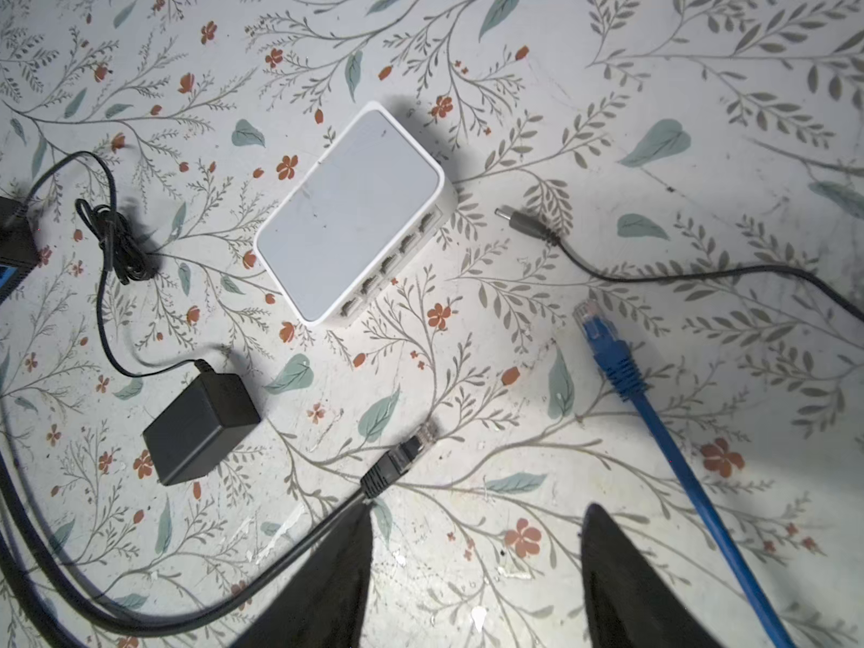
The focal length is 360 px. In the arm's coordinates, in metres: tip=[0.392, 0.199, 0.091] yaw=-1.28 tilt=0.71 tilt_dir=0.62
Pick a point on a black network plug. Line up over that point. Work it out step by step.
Black network plug: at (409, 446)
Spot straight below the gripper: (519, 465)
Offset right in the image ~ -0.053 m
Offset up in the image ~ 0.008 m
Image right, in the arm's axes = (cos(yaw), sin(yaw)) = (cos(-1.28), sin(-1.28)) = (0.287, -0.958)
Image up, in the arm's axes = (-sin(yaw), cos(yaw)) = (0.958, 0.287)
Move = offset right * image right + offset up * image up = -0.053 * (0.287, -0.958) + 0.008 * (0.958, 0.287) = (-0.008, 0.053) m
Target = tip + move = (0.392, 0.199) + (-0.008, 0.053) = (0.384, 0.252) m
Length of the move = sqrt((-0.008)**2 + 0.053**2) = 0.054 m
Lined up before moving (within 0.02 m)? 0.054 >= 0.02, so no
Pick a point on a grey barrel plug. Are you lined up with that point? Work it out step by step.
Grey barrel plug: at (518, 219)
Spot straight below the gripper: (519, 465)
Offset right in the image ~ 0.005 m
Offset up in the image ~ 0.110 m
Image right, in the arm's axes = (cos(yaw), sin(yaw)) = (cos(-1.28), sin(-1.28)) = (0.287, -0.958)
Image up, in the arm's axes = (-sin(yaw), cos(yaw)) = (0.958, 0.287)
Move = offset right * image right + offset up * image up = 0.005 * (0.287, -0.958) + 0.110 * (0.958, 0.287) = (0.107, 0.027) m
Target = tip + move = (0.392, 0.199) + (0.107, 0.027) = (0.499, 0.226) m
Length of the move = sqrt(0.107**2 + 0.027**2) = 0.110 m
Lined up (within 0.02 m)? 0.110 >= 0.02, so no
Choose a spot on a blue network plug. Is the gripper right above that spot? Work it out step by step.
Blue network plug: at (596, 331)
Spot straight below the gripper: (519, 465)
Offset right in the image ~ 0.038 m
Offset up in the image ~ 0.055 m
Image right, in the arm's axes = (cos(yaw), sin(yaw)) = (cos(-1.28), sin(-1.28)) = (0.287, -0.958)
Image up, in the arm's axes = (-sin(yaw), cos(yaw)) = (0.958, 0.287)
Move = offset right * image right + offset up * image up = 0.038 * (0.287, -0.958) + 0.055 * (0.958, 0.287) = (0.064, -0.021) m
Target = tip + move = (0.392, 0.199) + (0.064, -0.021) = (0.456, 0.178) m
Length of the move = sqrt(0.064**2 + (-0.021)**2) = 0.067 m
Lined up (within 0.02 m)? 0.067 >= 0.02, so no
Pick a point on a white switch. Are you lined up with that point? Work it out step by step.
White switch: at (350, 216)
Spot straight below the gripper: (519, 465)
Offset right in the image ~ -0.082 m
Offset up in the image ~ 0.117 m
Image right, in the arm's axes = (cos(yaw), sin(yaw)) = (cos(-1.28), sin(-1.28)) = (0.287, -0.958)
Image up, in the arm's axes = (-sin(yaw), cos(yaw)) = (0.958, 0.287)
Move = offset right * image right + offset up * image up = -0.082 * (0.287, -0.958) + 0.117 * (0.958, 0.287) = (0.089, 0.112) m
Target = tip + move = (0.392, 0.199) + (0.089, 0.112) = (0.481, 0.311) m
Length of the move = sqrt(0.089**2 + 0.112**2) = 0.143 m
Lined up (within 0.02 m)? 0.143 >= 0.02, so no
